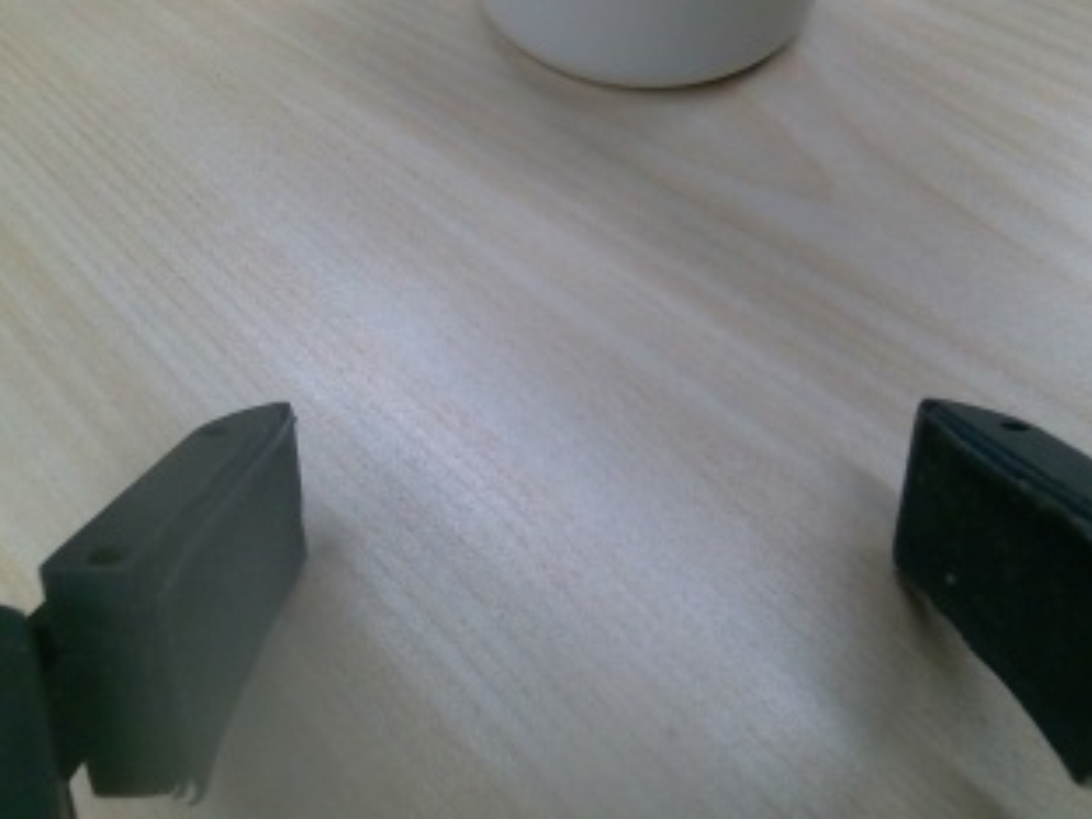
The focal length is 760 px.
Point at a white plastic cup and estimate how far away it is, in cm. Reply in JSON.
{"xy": [631, 33], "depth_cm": 13.2}
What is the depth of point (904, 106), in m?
0.143
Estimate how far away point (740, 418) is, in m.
0.113
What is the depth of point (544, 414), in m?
0.114
